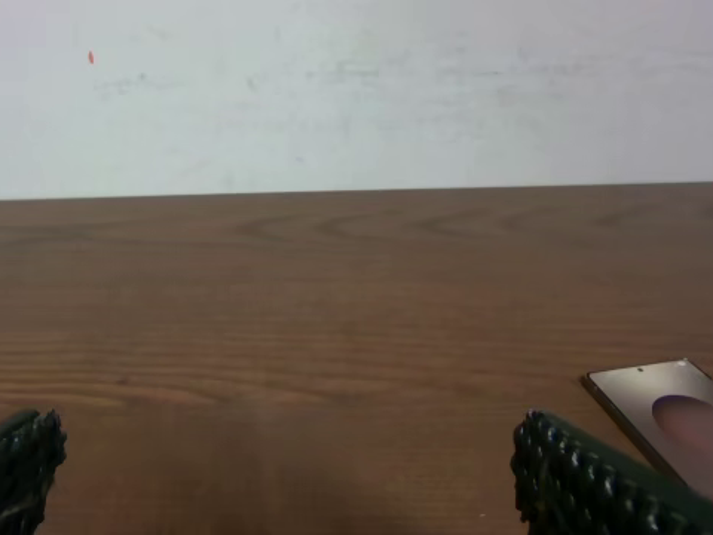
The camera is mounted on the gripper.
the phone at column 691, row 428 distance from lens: 280 mm
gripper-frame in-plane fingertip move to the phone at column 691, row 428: right: 237 mm / down: 136 mm
